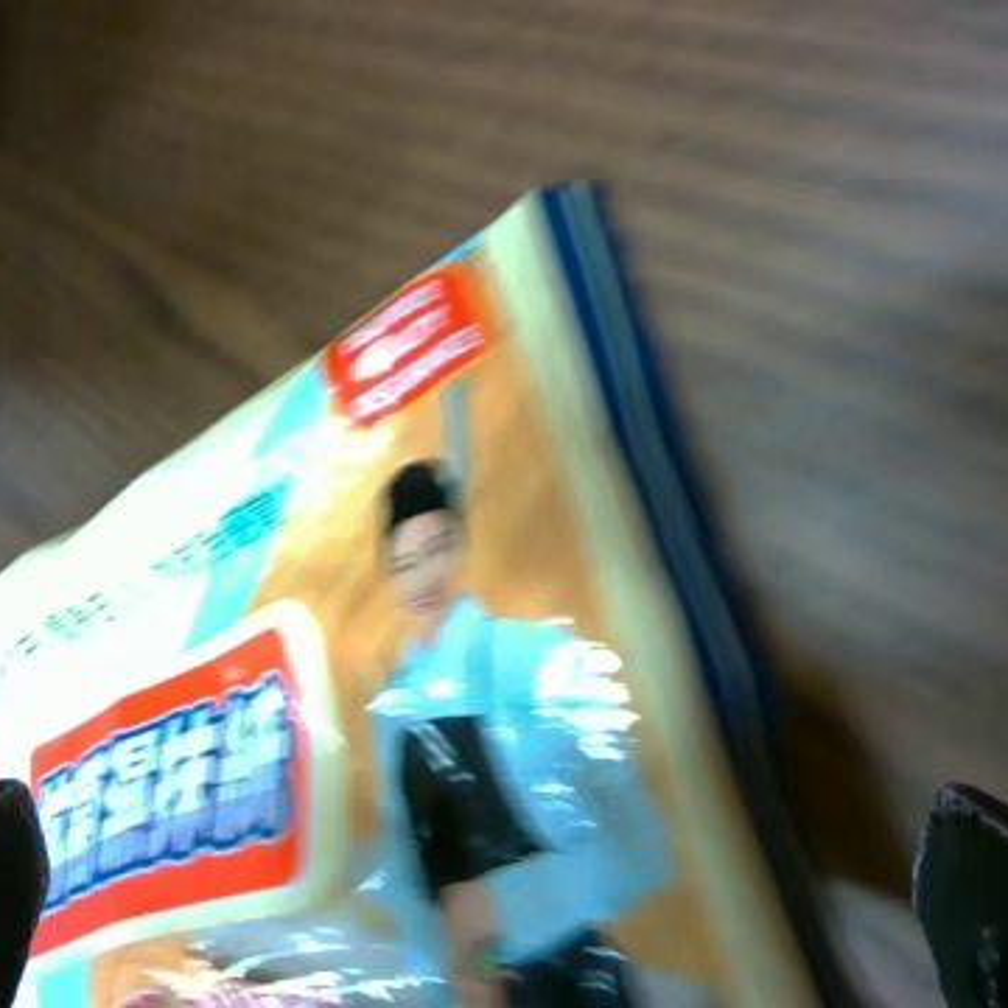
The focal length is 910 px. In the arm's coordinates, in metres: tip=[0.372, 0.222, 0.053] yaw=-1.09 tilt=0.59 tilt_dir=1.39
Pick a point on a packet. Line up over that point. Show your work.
Packet: pixel (362, 695)
Going straight down, the gripper lands at: (654, 685)
Gap right in the image ≈ -0.037 m
Gap up in the image ≈ 0.001 m
Image right, in the arm's axes = (cos(yaw), sin(yaw)) = (cos(-1.09), sin(-1.09)) = (0.462, -0.887)
Image up, in the arm's axes = (-sin(yaw), cos(yaw)) = (0.887, 0.462)
Move = gap right × image right + gap up × image up = -0.037 × (0.462, -0.887) + 0.001 × (0.887, 0.462) = (-0.016, 0.033) m
New position = tip + move = (0.372, 0.222) + (-0.016, 0.033) = (0.356, 0.255) m
Distance to move = √((-0.016)² + 0.033²) = 0.037 m
Lined up before the move (within 0.02 m)? 0.037 ≥ 0.02, so no
